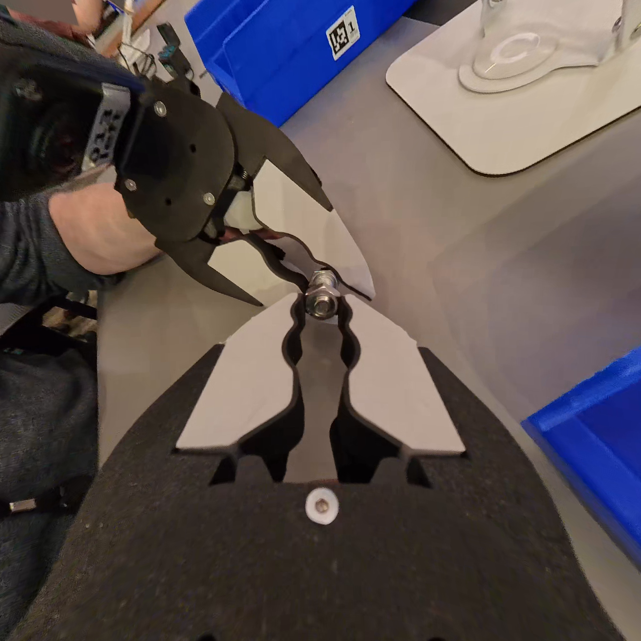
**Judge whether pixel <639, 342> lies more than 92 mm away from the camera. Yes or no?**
yes

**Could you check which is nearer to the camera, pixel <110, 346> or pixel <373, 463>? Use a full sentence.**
Depth-wise, of pixel <110, 346> and pixel <373, 463>, the nearer is pixel <373, 463>.

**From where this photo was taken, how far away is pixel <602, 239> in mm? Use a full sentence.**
Pixel <602, 239> appears at a camera distance of 169 mm.

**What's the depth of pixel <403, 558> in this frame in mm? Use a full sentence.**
The estimated depth of pixel <403, 558> from the camera is 43 mm.

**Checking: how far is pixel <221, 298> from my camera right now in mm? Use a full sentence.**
The picture puts pixel <221, 298> at a depth of 295 mm.

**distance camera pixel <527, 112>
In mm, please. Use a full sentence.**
Relative to the camera, pixel <527, 112> sits at a depth of 217 mm.

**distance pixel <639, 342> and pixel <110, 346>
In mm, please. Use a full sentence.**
As the crow flies, pixel <639, 342> to pixel <110, 346> is 491 mm.

